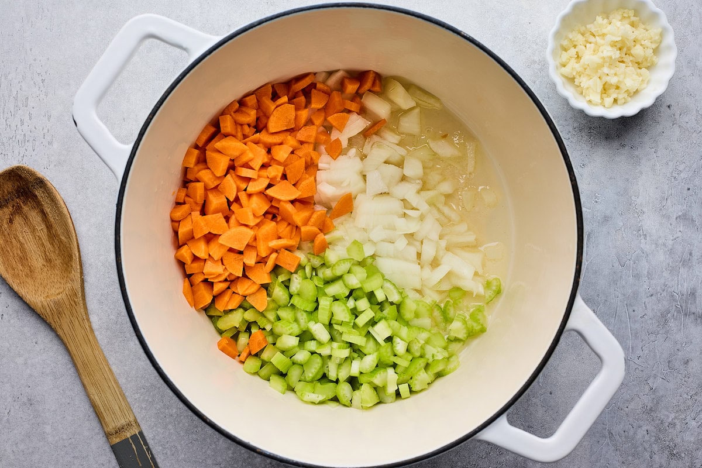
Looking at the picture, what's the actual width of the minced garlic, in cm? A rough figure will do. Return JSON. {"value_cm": 5}
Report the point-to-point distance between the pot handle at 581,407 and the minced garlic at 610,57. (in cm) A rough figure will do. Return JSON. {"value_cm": 22}
